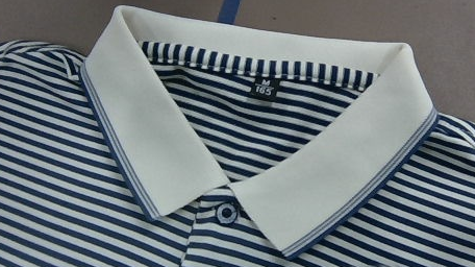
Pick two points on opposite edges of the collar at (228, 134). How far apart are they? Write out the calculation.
Physical span ≈ 16.3 cm
Edge pixels: (98, 117), (405, 158)
Span in pixels = √((405 − 98)² + (158 − 117)²) = 310 px
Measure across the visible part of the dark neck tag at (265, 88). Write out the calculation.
Physical span ≈ 1.4 cm
Edge pixels: (252, 85), (277, 91)
Span in pixels = √((277 − 252)² + (91 − 85)²) = 26 px
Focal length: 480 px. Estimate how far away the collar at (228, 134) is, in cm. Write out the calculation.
Depth = focal length × physical span / span in pixels = 480 × 16.3 / 310 = 25.2 cm
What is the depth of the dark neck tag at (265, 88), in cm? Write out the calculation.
Depth = focal length × physical span / span in pixels = 480 × 1.4 / 26 = 25.8 cm
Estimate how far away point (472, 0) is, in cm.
28.0
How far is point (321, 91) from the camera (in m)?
0.261
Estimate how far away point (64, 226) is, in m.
0.249
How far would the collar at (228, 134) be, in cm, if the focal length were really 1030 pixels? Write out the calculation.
Depth = focal length × physical span / span in pixels = 1030 × 16.3 / 310 = 54.2 cm
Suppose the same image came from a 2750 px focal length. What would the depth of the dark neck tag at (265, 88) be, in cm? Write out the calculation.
Depth = focal length × physical span / span in pixels = 2750 × 1.4 / 26 = 148.1 cm
